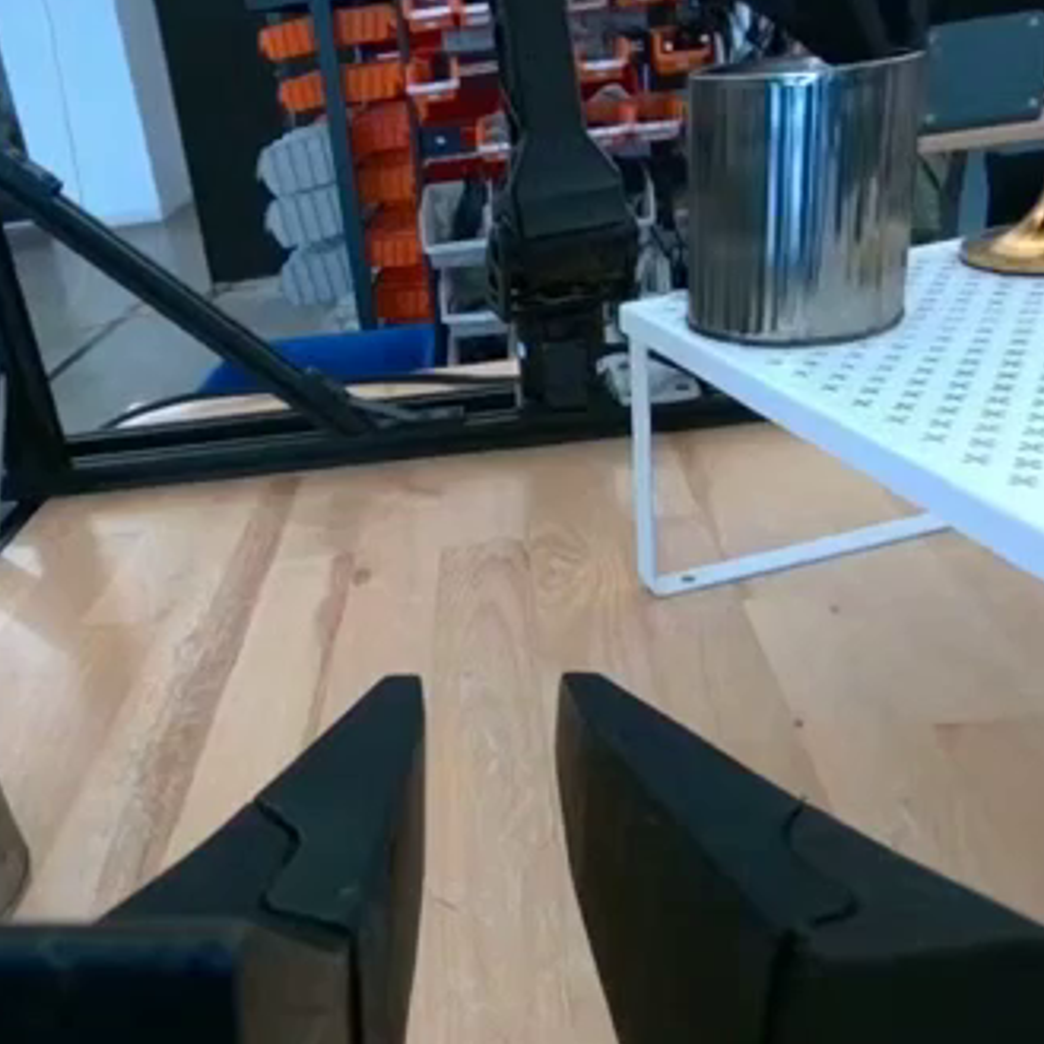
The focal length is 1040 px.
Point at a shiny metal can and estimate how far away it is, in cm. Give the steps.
Pixel: (804, 125)
Edges: (806, 58), (806, 341)
Span in pixels = 341 - 58 = 283 px
Real span ≈ 9.1 cm
Depth = focal length * real span / span in pixels = 1040 * 9.1 / 283 = 33.4 cm
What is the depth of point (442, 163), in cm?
245.4
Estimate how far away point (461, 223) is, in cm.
231.4
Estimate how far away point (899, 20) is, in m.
0.351
